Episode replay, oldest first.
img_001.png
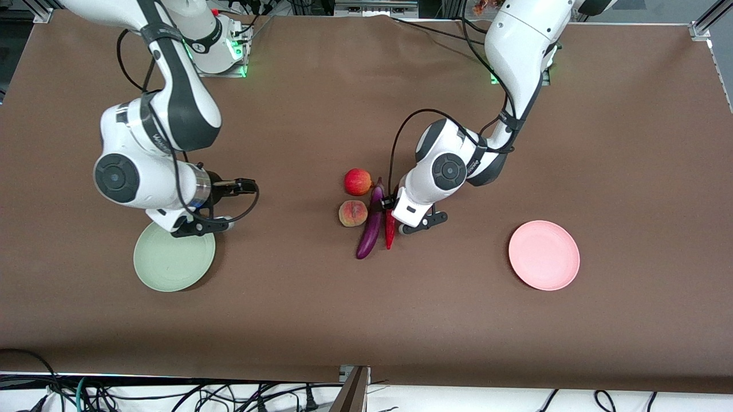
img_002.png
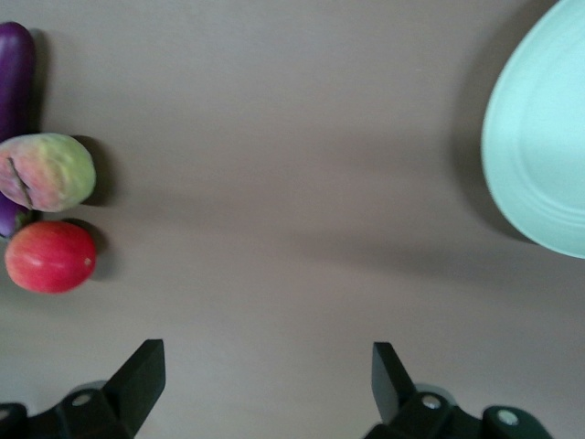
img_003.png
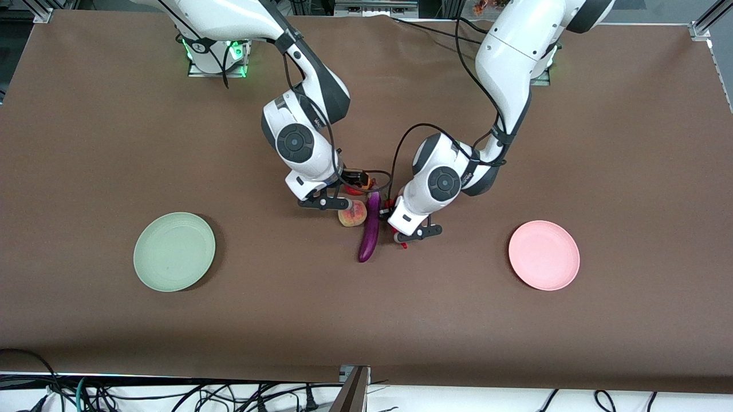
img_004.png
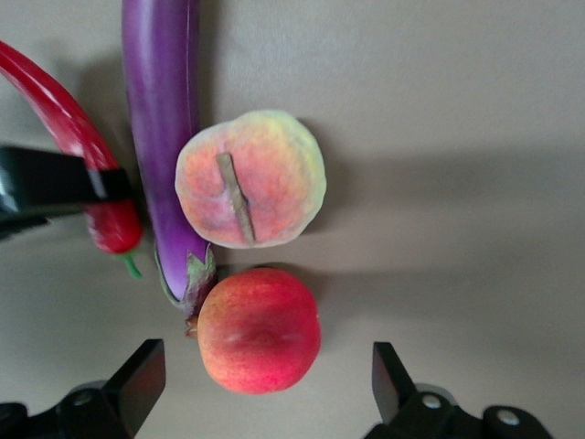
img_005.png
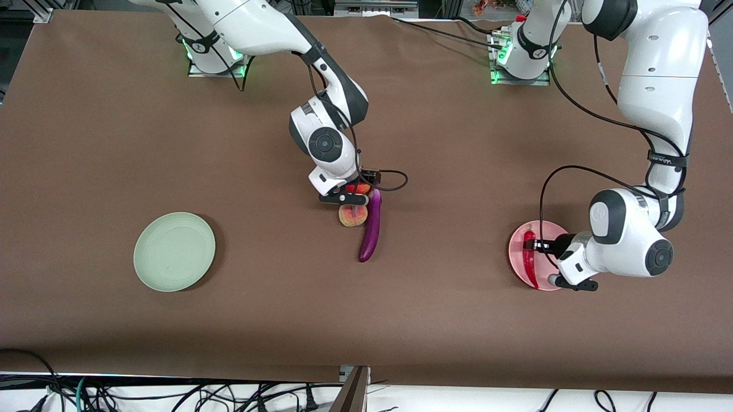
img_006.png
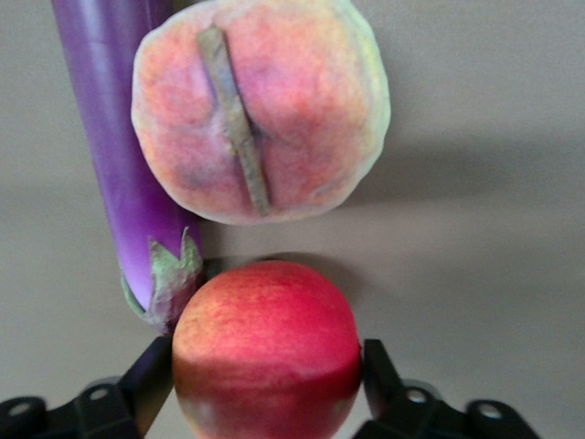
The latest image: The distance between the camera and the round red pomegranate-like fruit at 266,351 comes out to 12 centimetres.
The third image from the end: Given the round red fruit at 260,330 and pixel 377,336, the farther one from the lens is pixel 377,336.
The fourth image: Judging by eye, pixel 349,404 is 28 centimetres from the camera.
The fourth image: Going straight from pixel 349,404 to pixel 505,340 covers 13 centimetres.
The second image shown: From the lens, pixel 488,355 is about 38 centimetres away.
